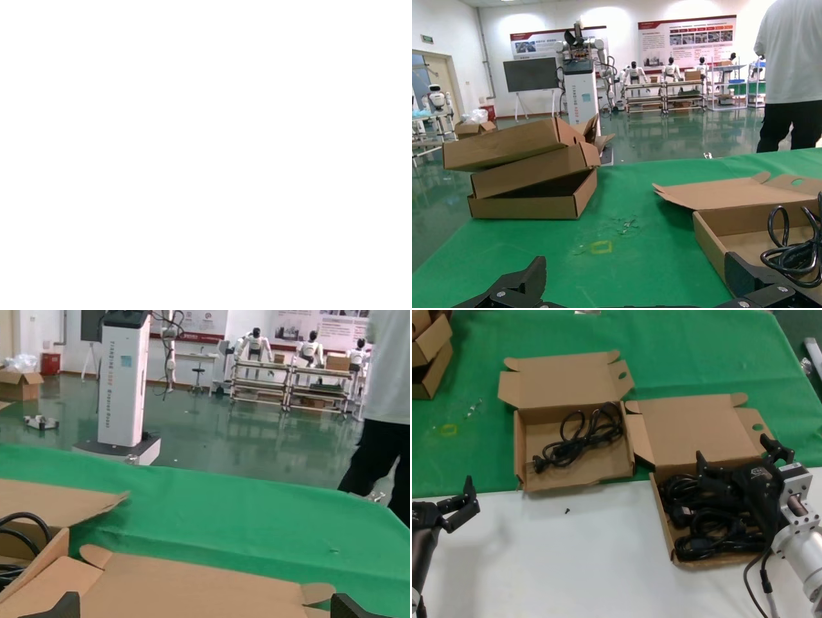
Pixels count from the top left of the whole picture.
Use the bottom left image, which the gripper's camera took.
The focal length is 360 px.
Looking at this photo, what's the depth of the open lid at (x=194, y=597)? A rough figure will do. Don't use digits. forty centimetres
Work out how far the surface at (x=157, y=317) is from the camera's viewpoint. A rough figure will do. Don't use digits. two hundred seventy-six centimetres
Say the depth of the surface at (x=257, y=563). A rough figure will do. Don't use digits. fifty centimetres
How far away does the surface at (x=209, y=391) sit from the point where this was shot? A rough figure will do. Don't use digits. six hundred ninety-three centimetres
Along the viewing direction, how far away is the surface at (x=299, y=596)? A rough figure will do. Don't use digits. forty-four centimetres
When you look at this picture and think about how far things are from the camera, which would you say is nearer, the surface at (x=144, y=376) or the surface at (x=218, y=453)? the surface at (x=144, y=376)
